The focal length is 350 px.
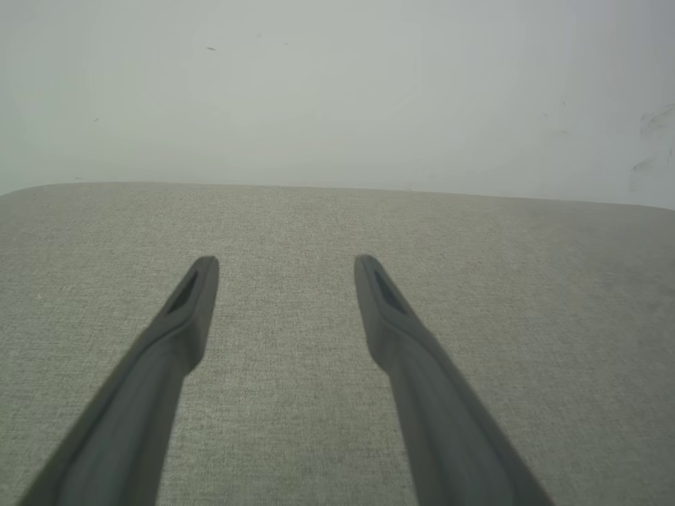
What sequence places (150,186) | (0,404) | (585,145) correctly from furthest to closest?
(585,145) → (150,186) → (0,404)

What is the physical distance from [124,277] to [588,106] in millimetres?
800

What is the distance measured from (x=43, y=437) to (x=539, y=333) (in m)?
0.335

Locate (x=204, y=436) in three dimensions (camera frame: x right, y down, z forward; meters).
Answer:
(-0.073, 0.102, 0.184)

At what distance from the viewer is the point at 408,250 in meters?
0.354

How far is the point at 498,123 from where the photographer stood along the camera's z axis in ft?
2.136

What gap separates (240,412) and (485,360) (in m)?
0.169

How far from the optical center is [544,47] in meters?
0.587

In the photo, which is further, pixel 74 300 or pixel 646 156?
pixel 646 156

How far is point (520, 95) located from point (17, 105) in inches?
34.72

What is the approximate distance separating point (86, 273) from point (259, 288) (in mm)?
150

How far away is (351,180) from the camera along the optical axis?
2.196ft

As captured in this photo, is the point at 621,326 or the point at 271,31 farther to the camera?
the point at 271,31

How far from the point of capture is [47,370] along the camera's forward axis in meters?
0.196

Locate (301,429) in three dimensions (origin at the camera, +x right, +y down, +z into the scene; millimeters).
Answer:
(-21, 101, 197)

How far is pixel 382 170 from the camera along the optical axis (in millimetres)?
668

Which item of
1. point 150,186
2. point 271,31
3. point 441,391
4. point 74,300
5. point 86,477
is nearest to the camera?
point 86,477

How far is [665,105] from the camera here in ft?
2.217

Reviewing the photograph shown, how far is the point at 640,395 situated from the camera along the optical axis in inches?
9.80

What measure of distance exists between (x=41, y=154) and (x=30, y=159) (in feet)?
0.082

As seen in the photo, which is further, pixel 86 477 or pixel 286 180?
pixel 286 180

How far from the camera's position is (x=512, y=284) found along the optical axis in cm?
32.7

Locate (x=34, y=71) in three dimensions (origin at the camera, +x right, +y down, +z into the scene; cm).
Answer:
(-49.6, -30.0, 48.7)
